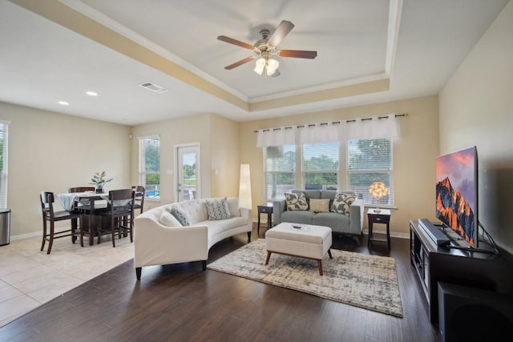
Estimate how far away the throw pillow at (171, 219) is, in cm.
301.0
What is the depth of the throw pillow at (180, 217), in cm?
336.1
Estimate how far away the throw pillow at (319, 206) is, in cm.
476.2
